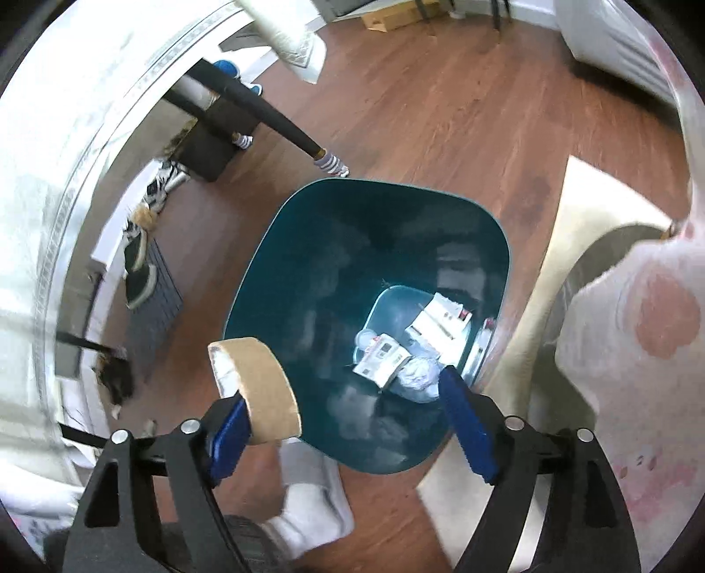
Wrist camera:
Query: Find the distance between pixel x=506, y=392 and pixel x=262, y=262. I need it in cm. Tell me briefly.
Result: Close to 40.2 cm.
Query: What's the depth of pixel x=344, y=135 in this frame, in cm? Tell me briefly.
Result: I'd estimate 67.3 cm.
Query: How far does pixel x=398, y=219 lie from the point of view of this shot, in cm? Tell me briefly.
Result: That's 27.4 cm.
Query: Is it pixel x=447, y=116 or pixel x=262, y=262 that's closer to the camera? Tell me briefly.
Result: The nearer one is pixel x=262, y=262.
